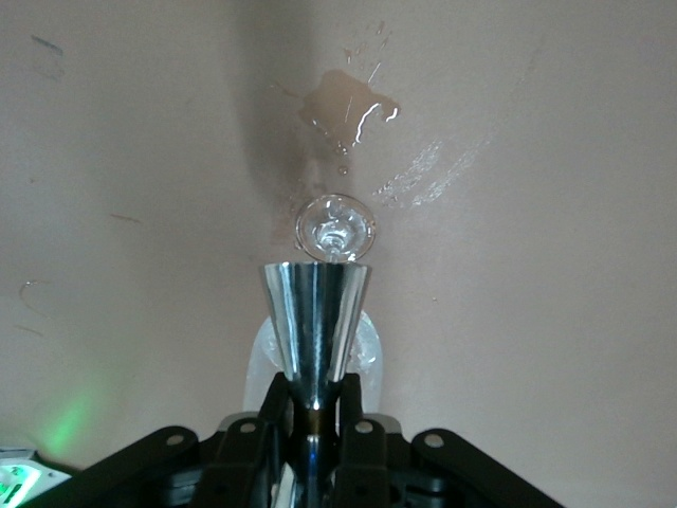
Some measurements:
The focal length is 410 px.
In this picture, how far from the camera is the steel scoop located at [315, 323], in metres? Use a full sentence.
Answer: Relative to the camera, the steel scoop located at [315, 323] sits at a depth of 0.135 m.
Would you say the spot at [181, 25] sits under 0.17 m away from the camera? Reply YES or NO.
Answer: NO
